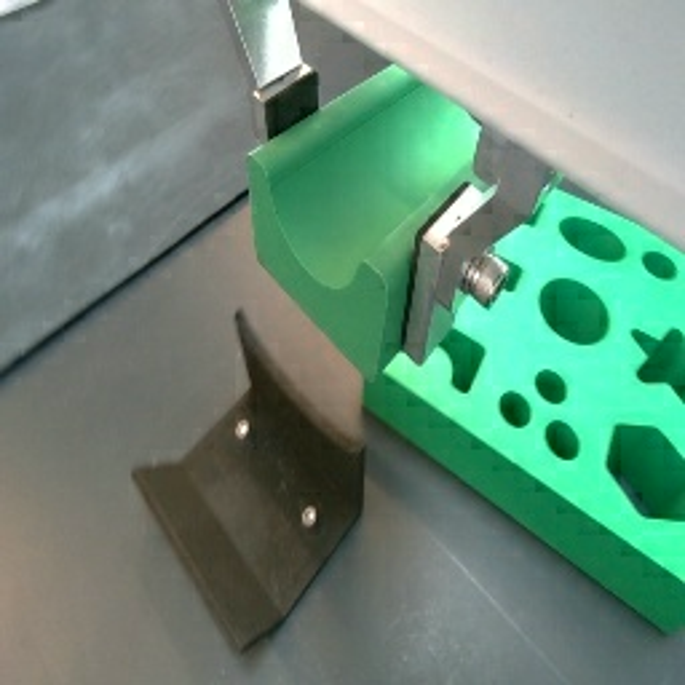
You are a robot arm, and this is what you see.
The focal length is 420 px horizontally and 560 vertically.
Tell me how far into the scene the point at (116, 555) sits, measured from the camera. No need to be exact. 289 mm
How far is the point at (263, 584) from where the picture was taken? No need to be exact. 272 mm
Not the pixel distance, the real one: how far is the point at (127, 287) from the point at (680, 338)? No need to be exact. 478 mm
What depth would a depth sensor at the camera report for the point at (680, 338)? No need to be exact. 308 mm
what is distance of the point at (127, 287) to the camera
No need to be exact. 414 mm
